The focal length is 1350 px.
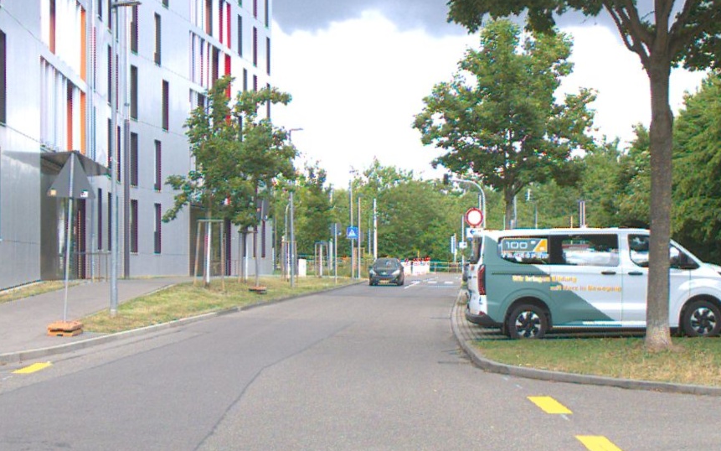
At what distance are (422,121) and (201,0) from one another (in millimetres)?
29098

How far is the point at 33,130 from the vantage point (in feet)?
123

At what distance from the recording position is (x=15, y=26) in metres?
35.4

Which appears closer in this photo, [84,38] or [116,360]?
[116,360]

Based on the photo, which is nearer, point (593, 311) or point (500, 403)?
point (500, 403)

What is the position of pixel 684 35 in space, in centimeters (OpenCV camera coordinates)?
(489, -273, 2065)

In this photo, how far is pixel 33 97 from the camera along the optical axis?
37595mm

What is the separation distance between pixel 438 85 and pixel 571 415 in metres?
33.7

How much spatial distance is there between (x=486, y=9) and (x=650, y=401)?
7988 mm

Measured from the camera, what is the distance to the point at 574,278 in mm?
24176

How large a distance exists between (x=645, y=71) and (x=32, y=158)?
74.4 ft

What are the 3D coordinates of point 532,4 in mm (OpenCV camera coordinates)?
(2533, -3108, 20117)

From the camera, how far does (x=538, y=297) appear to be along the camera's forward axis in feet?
79.4

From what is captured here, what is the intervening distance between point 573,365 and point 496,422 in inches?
237

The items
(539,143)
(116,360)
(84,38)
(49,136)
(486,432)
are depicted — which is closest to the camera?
(486,432)

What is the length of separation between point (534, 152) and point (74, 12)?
637 inches

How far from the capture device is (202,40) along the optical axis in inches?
2777

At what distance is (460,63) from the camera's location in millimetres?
45174

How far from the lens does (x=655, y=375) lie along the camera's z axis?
16193mm

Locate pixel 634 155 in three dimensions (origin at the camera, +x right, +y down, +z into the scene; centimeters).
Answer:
(1306, -318, 6506)

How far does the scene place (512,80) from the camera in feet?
144

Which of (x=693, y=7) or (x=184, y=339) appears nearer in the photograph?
(x=693, y=7)

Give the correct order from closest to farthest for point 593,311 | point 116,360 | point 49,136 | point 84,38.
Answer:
1. point 116,360
2. point 593,311
3. point 49,136
4. point 84,38
